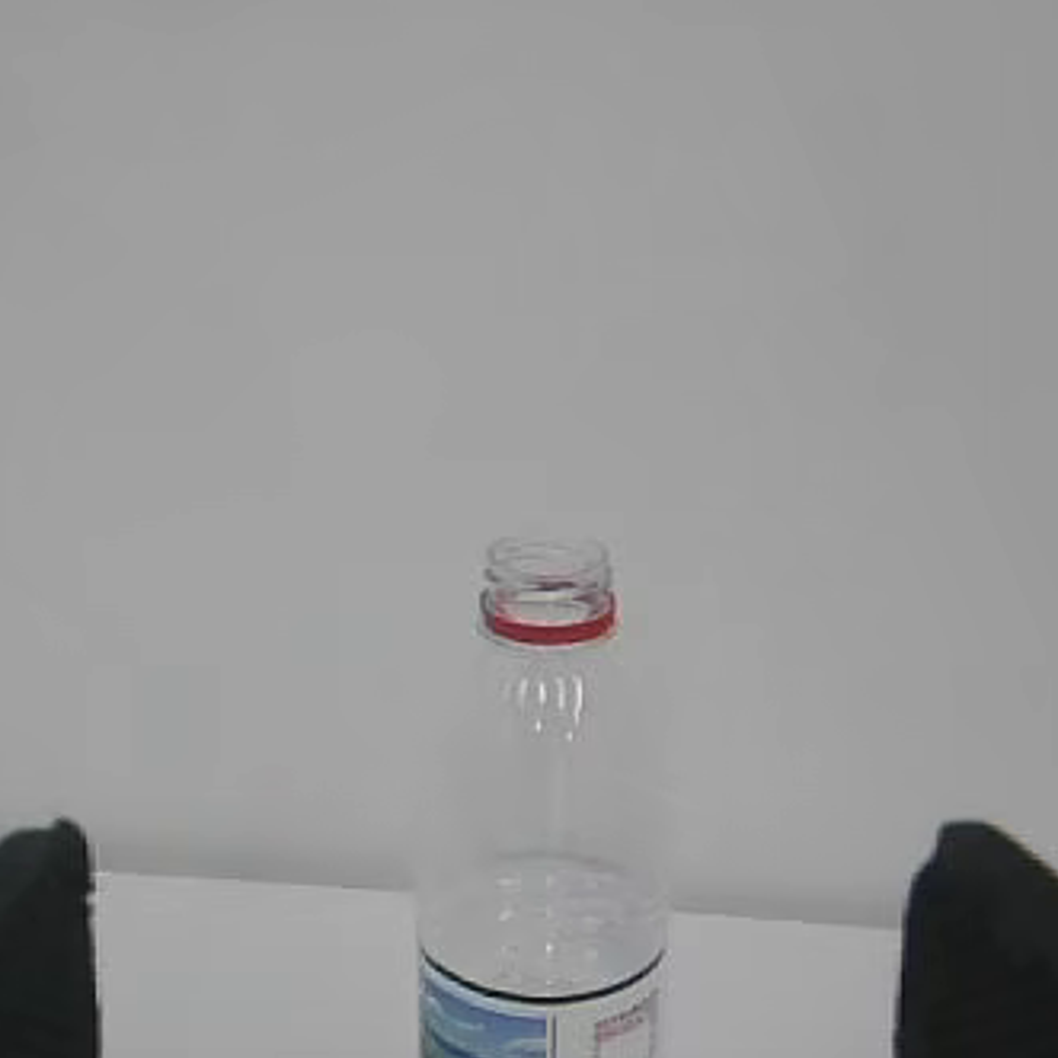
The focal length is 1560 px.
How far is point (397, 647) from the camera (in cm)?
62.6
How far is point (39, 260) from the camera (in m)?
0.584
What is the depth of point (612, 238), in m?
0.555
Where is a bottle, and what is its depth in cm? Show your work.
Position in the image: (541, 899)
Opposite edges: (423, 960), (660, 960)
Apparent size = 660 - 423 = 237 px
Actual size: about 5.6 cm
Depth = focal length * actual size / apparent size = 1560 * 5.6 / 237 = 36.9 cm
